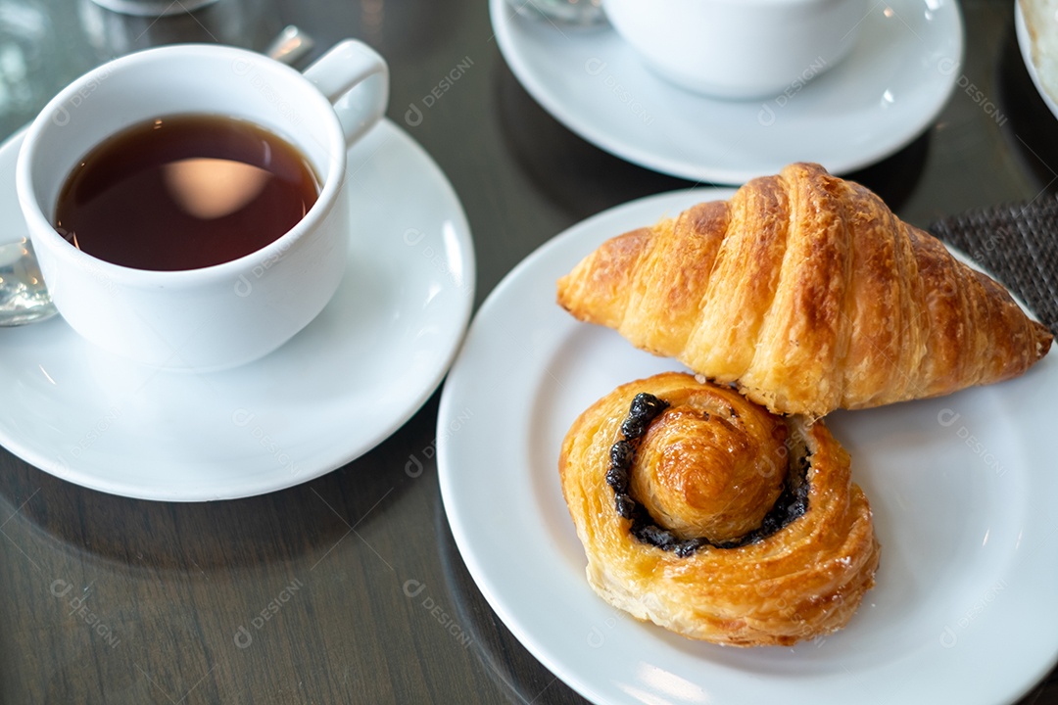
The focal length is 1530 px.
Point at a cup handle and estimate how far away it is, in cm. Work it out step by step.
Pixel: (353, 85)
Edges: (339, 42), (367, 130)
Apparent size = √((367 - 339)² + (130 - 42)²) = 92 px
Actual size ≈ 2.5 cm
Distance from the camera = focal length × actual size / apparent size = 1530 × 2.5 / 92 = 41.6 cm
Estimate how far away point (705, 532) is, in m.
0.366
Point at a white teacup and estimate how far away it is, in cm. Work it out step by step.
Pixel: (228, 288)
Edges: (76, 329), (356, 43)
Apparent size = √((356 - 76)² + (329 - 43)²) = 400 px
Actual size ≈ 9.9 cm
Distance from the camera = focal length × actual size / apparent size = 1530 × 9.9 / 400 = 37.9 cm
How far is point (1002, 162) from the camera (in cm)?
46.9
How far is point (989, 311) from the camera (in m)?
0.389
